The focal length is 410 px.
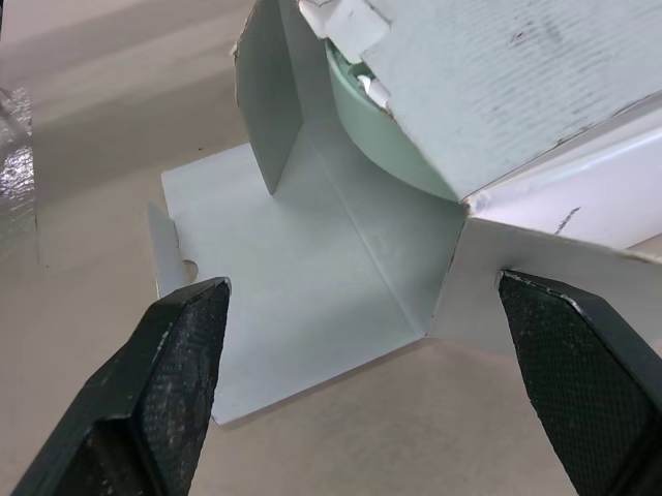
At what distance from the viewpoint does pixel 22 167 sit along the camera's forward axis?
254mm

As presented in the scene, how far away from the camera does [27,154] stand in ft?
0.85

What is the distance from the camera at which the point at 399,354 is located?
160 mm

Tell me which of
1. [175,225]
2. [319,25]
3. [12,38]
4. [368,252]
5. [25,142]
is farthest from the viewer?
[12,38]

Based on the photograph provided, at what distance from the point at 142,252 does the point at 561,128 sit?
0.19 metres

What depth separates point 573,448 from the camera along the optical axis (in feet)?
0.23

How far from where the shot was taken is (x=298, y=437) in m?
0.15

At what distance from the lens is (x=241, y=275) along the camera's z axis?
7.36 inches

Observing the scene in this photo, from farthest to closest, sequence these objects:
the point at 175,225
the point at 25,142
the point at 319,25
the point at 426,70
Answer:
the point at 25,142, the point at 175,225, the point at 319,25, the point at 426,70

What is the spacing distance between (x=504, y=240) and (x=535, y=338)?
0.02 metres

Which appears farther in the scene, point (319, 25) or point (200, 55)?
point (200, 55)

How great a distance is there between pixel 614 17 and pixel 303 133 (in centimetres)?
15.7

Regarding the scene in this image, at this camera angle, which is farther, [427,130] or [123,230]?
[123,230]

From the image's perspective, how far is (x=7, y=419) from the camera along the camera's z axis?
166mm

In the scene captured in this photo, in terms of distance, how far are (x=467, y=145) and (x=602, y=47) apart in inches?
1.87

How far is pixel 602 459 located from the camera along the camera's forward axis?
63 millimetres

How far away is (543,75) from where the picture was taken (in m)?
0.10

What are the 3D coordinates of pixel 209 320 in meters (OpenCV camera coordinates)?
(-0.027, 0.015, 0.088)

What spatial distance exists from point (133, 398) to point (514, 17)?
133 millimetres

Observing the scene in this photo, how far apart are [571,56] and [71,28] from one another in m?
0.40

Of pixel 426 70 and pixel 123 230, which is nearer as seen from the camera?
pixel 426 70

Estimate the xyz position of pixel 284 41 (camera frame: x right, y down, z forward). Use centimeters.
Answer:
(-2.4, -9.8, 18.8)

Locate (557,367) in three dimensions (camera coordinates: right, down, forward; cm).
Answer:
(4.2, 2.2, 7.5)
